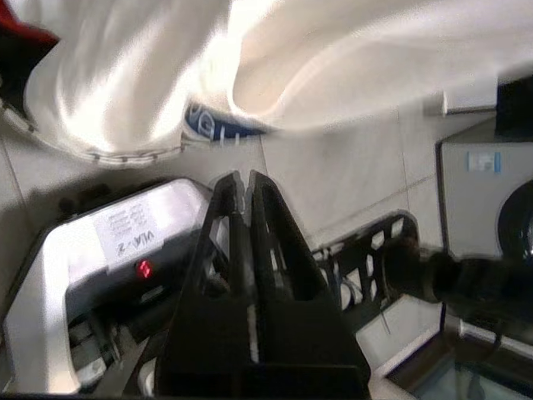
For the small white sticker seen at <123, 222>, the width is 0.09m.
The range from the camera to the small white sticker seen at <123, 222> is 0.60m.
